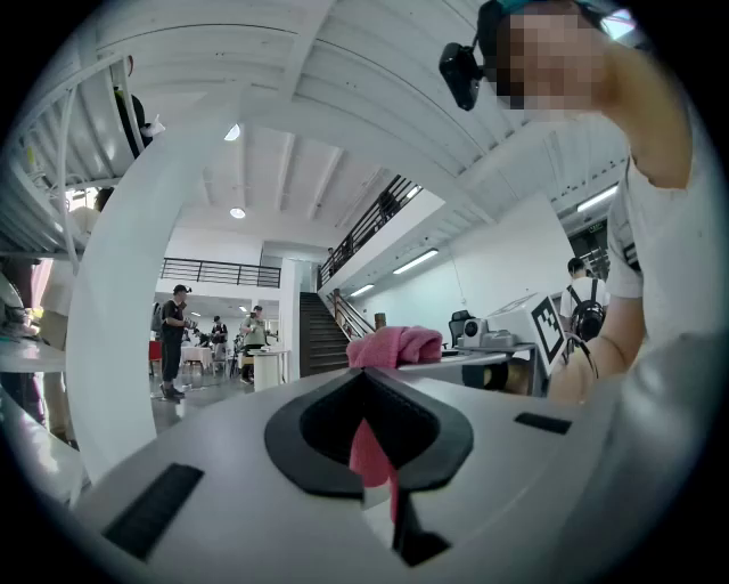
Depth-wise, the spot at (294, 201) exceeds the spot at (284, 178) by 1.2m.
Depth-wise, the spot at (423, 267) exceeds the spot at (302, 371) by 1.9m.
Depth-wise, the spot at (456, 234) exceeds the spot at (300, 338) by 1.0m.
The camera sees the spot at (476, 248) at a depth of 2.9m.
The distance separating the spot at (302, 371) and the spot at (294, 201) is roughly 6.9m.
